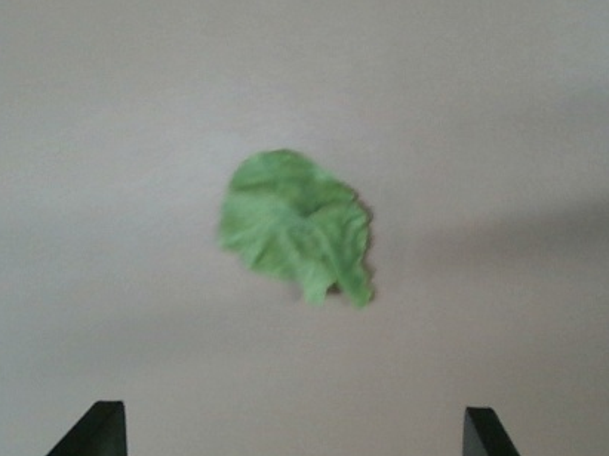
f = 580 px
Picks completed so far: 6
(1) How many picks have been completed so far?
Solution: 6 picks
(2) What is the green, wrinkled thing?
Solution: It looks like a lettuce leaf.
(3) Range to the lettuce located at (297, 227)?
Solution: approx. 15.6in
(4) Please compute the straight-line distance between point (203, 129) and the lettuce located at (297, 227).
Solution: approx. 3.9in
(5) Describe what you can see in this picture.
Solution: A single piece of green lettuce with crinkled edges lies on a plain, pale greyish surface. The dark tips of the gripper show at the bottom left and bottom right. The picture is a little blurry, and nothing else is on the surface.
